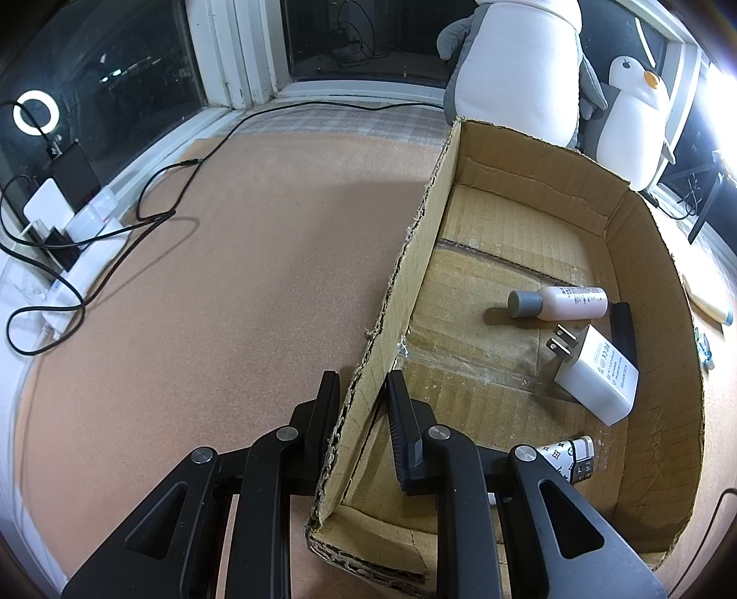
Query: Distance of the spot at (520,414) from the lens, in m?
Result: roughly 0.118 m
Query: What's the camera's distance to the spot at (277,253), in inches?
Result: roughly 7.2 in
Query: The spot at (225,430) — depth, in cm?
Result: roughly 12.3 cm
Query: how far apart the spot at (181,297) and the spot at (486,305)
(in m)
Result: roughly 0.197 m
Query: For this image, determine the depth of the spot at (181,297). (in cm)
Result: roughly 16.6 cm
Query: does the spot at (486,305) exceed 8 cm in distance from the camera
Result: yes
